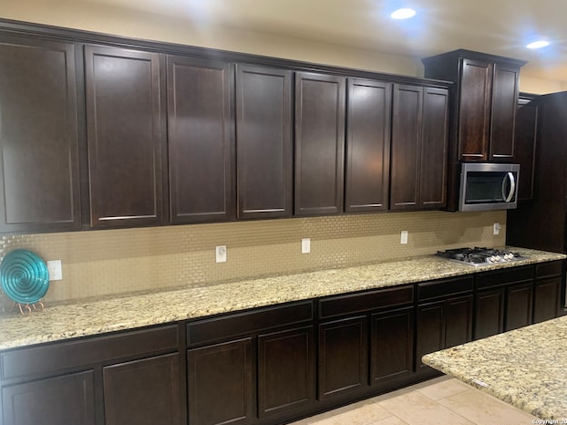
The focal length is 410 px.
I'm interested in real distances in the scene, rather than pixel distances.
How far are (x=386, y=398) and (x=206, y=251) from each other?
178 centimetres

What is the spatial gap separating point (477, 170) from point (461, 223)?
83cm

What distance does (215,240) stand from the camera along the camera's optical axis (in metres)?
3.04

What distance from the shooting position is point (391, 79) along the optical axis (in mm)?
3301

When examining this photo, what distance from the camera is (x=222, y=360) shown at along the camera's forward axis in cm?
250

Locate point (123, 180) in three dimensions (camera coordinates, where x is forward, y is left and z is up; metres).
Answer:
(2.39, 0.93, 0.19)

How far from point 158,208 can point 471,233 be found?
339 centimetres

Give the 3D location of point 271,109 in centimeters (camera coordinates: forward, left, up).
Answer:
(283, 8, 70)

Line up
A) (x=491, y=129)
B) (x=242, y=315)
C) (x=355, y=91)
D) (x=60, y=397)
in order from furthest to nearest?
(x=491, y=129) > (x=355, y=91) > (x=242, y=315) > (x=60, y=397)

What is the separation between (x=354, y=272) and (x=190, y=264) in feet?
4.36

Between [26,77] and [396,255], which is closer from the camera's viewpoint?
[26,77]

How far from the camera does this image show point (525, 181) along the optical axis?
4289 millimetres

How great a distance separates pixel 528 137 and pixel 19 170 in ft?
14.7

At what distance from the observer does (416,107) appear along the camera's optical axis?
345cm

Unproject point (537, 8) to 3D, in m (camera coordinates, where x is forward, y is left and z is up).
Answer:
(2.63, -1.62, 1.30)

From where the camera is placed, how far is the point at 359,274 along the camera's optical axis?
3322mm

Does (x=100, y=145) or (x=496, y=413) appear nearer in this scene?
(x=100, y=145)

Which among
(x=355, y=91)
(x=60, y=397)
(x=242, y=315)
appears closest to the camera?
(x=60, y=397)

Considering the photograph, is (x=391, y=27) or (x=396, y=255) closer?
(x=391, y=27)

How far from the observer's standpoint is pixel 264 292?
2773 mm

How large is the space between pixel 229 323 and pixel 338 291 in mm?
817

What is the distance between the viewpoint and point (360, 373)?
120 inches

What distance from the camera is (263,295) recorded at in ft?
8.82
